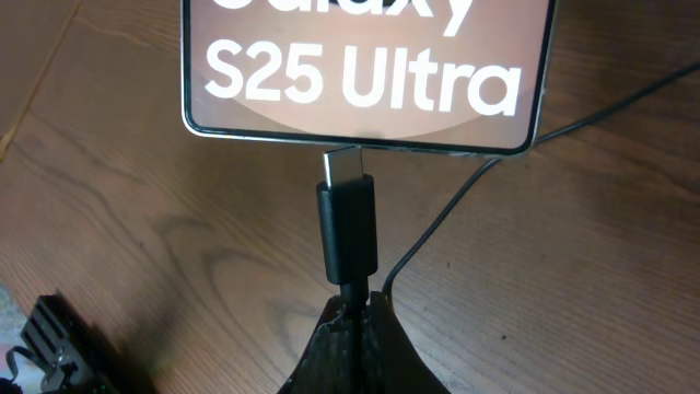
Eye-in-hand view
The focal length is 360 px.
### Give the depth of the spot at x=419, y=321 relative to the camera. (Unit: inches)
Approximately 11.2 in.

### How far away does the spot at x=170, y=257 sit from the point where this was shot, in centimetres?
Approximately 42.1 cm.

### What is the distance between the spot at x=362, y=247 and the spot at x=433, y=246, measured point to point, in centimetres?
Approximately 21.9 cm.

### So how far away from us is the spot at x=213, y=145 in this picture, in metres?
Approximately 0.433 m.

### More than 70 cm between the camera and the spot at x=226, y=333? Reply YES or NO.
NO.

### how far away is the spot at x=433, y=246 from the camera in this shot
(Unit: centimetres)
Approximately 29.3 cm.

